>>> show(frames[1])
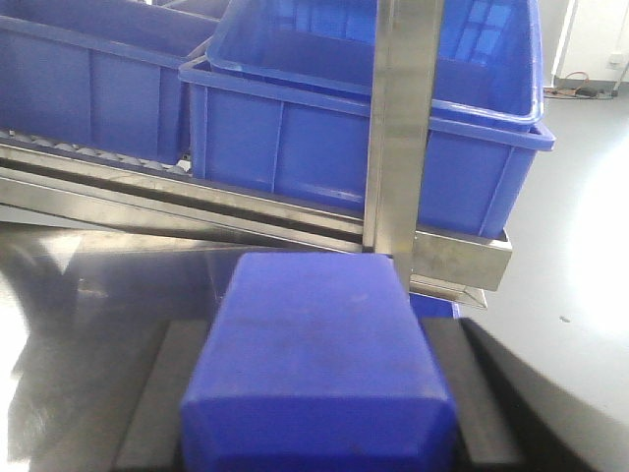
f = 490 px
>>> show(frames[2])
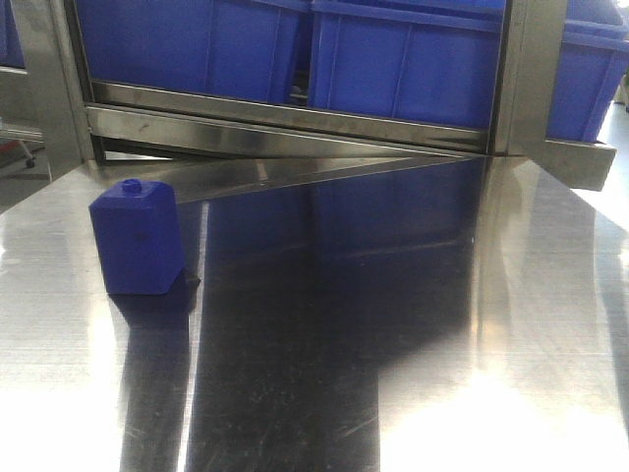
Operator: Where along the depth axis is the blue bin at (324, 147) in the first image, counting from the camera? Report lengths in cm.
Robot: ~64.3 cm
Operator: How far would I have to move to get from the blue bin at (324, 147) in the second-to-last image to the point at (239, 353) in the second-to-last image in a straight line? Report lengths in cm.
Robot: ~57.1 cm
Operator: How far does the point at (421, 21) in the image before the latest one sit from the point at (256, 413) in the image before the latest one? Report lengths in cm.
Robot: ~48.1 cm
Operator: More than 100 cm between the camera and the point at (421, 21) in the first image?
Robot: no
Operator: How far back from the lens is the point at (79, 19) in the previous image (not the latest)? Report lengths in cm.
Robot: ~85.7 cm
